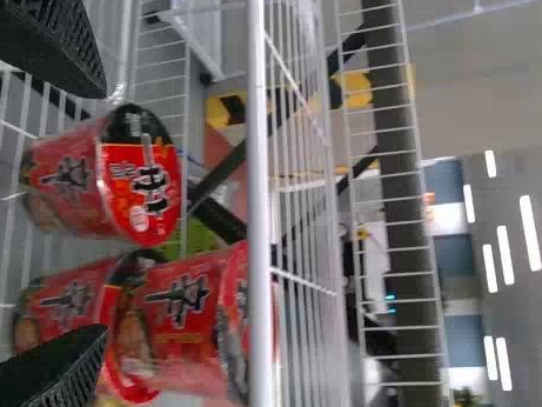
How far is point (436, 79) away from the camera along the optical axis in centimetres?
158.8

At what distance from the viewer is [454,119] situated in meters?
1.834

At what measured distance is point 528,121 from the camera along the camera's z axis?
6.169 ft

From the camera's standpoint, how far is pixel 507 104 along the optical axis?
5.711 ft

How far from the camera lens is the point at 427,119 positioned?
1.835 metres
